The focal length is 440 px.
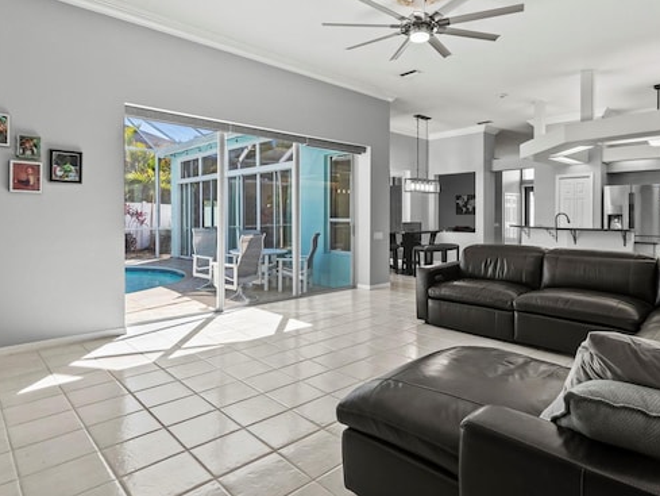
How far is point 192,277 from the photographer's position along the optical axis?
238 inches

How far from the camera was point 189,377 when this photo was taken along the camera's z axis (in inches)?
127

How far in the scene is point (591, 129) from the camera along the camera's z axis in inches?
226

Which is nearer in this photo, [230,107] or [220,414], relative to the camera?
[220,414]

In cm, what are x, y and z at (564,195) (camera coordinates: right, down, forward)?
(472, -105, 852)

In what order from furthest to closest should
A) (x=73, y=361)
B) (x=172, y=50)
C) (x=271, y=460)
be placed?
(x=172, y=50), (x=73, y=361), (x=271, y=460)

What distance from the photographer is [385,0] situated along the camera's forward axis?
419 cm

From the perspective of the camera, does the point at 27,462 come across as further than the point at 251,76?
No

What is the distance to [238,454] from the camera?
2.17 meters

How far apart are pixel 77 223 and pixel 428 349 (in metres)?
3.42

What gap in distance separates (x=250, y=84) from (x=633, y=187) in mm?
7148

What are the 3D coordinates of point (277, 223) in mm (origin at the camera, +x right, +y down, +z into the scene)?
(-740, -345, 6287)

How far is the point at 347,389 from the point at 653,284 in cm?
287

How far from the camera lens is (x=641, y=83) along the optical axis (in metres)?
6.30

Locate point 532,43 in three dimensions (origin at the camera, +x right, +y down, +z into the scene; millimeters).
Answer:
(2370, -2380, 5012)

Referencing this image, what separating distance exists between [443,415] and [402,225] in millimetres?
8474

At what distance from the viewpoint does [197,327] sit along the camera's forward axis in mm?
4698

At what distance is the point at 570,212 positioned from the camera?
8.44 meters

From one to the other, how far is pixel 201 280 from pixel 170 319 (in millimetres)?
1027

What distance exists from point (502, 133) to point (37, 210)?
930 cm

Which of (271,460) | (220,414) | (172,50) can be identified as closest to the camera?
(271,460)

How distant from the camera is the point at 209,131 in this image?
18.2 ft

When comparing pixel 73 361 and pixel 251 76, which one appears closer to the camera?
pixel 73 361
